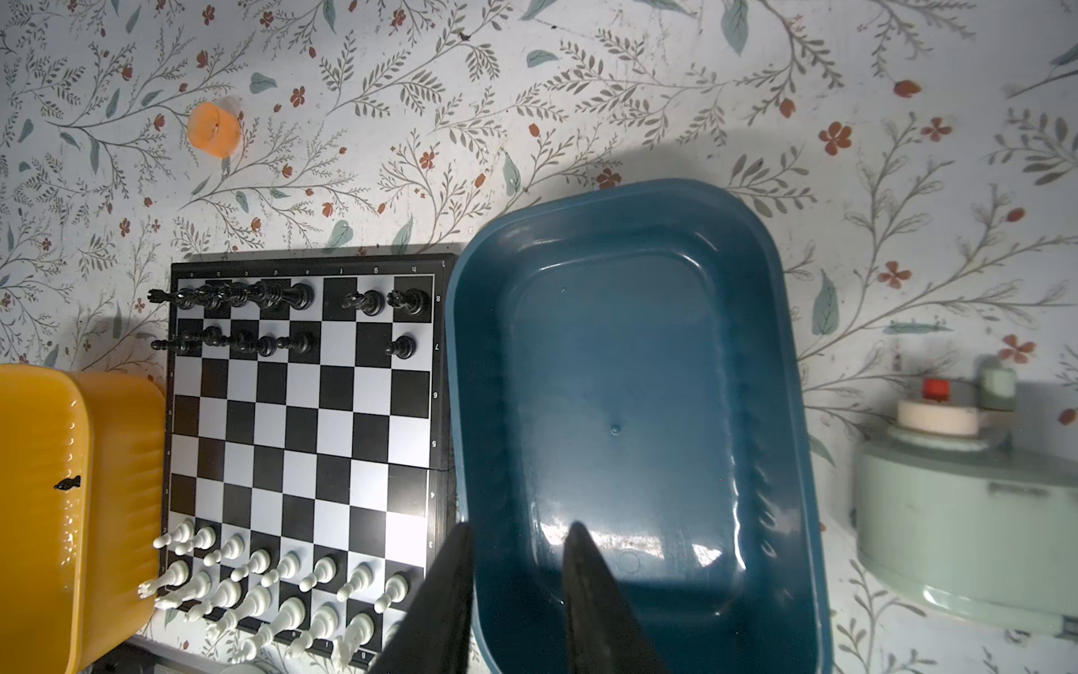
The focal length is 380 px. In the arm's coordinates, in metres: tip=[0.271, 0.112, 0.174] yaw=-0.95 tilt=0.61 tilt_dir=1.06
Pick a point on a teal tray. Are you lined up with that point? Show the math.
Teal tray: at (641, 380)
Going straight down, the gripper lands at: (585, 428)
Gap right in the image ≈ 0.035 m
Gap up in the image ≈ 0.029 m
Image right, in the arm's axes = (cos(yaw), sin(yaw)) = (cos(-0.95), sin(-0.95)) = (0.582, -0.813)
Image up, in the arm's axes = (-sin(yaw), cos(yaw)) = (0.813, 0.582)
Move = gap right × image right + gap up × image up = 0.035 × (0.582, -0.813) + 0.029 × (0.813, 0.582) = (0.044, -0.012) m
Goal = tip + move = (0.271, 0.112) + (0.044, -0.012) = (0.315, 0.100) m
Distance to move = √(0.044² + (-0.012)²) = 0.046 m
Lined up (within 0.02 m)? 0.046 ≥ 0.02, so no
